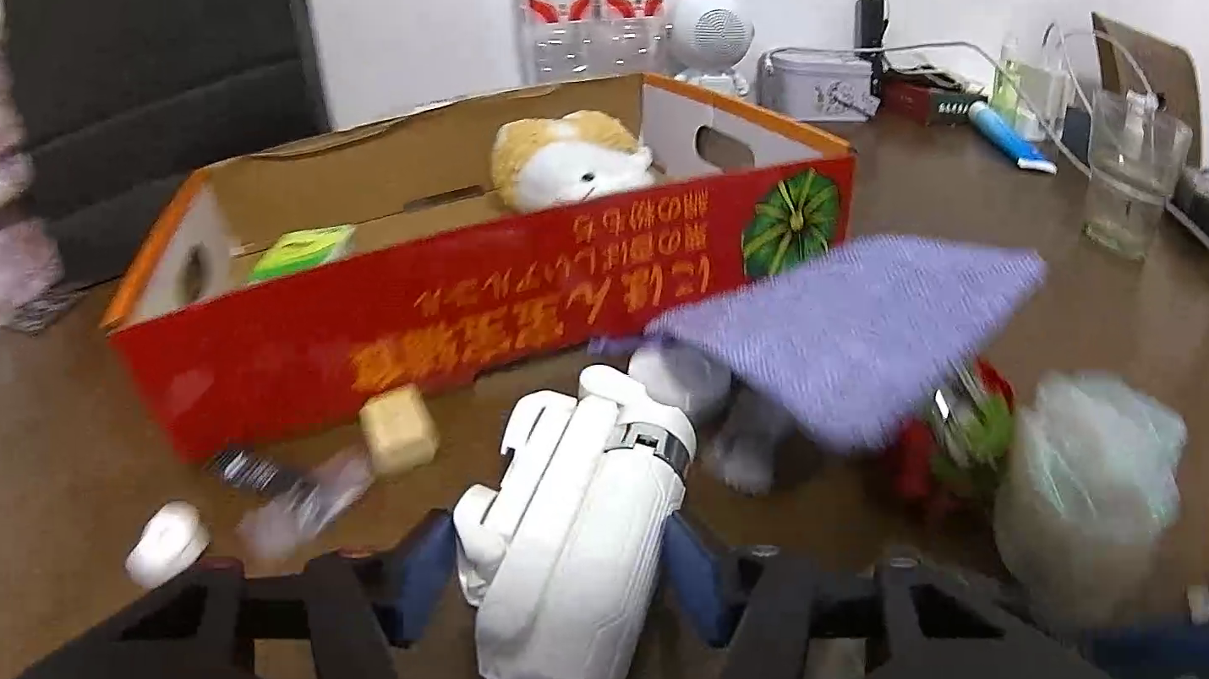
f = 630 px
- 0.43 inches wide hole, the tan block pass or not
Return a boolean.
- false
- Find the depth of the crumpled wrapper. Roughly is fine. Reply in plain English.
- In camera coordinates, the crumpled wrapper has a depth of 8 inches.
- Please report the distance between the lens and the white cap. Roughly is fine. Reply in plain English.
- From where the picture was taken, the white cap is about 7 inches away.
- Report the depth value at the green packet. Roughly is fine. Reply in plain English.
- The camera sees the green packet at a depth of 13 inches.
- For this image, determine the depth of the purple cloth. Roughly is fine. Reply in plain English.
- From where the picture was taken, the purple cloth is about 7 inches away.
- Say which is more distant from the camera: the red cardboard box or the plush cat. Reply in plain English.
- Given the red cardboard box and the plush cat, the farther one from the lens is the plush cat.
